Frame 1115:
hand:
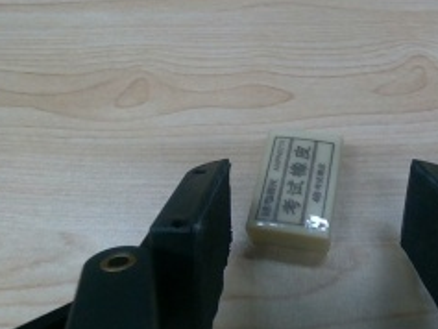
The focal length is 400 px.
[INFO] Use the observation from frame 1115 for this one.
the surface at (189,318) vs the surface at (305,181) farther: surface at (305,181)
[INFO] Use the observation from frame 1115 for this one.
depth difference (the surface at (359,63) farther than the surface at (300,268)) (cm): 3.6
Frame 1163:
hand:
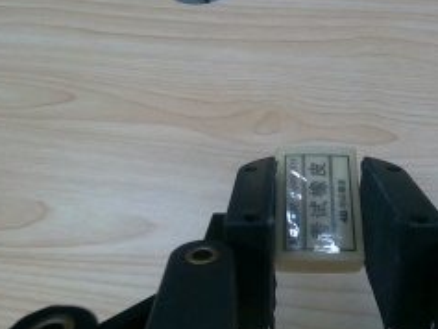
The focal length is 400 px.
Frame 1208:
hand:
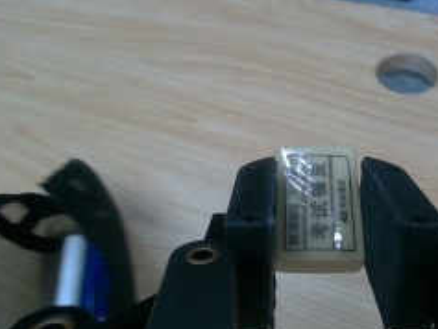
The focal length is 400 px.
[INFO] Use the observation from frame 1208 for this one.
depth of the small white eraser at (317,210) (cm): 9.7
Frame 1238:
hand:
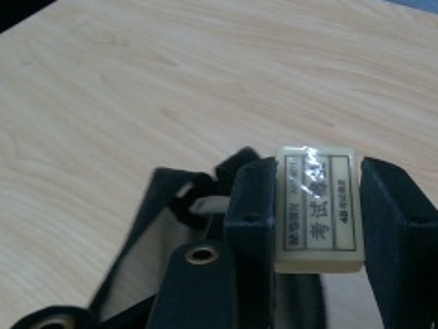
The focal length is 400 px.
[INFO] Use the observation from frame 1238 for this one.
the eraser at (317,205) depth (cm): 9.8
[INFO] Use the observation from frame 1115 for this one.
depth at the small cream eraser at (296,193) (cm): 10.6
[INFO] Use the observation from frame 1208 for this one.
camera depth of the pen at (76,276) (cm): 24.3
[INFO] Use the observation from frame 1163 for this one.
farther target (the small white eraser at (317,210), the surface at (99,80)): surface at (99,80)
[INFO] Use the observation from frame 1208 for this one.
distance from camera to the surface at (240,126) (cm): 31.1
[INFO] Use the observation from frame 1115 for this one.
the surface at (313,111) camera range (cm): 13.5
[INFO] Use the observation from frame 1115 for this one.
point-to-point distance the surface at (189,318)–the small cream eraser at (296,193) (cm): 4.7
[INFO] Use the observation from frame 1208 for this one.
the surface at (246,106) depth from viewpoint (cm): 32.2
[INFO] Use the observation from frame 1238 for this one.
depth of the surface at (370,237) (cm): 8.6
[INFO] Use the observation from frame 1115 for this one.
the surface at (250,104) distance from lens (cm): 14.2
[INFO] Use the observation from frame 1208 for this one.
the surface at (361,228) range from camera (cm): 9.2
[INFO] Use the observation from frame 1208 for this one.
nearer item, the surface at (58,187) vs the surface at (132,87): surface at (58,187)
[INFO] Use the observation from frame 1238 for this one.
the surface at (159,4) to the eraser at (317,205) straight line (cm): 45.5
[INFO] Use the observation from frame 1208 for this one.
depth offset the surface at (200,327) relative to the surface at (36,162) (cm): -27.8
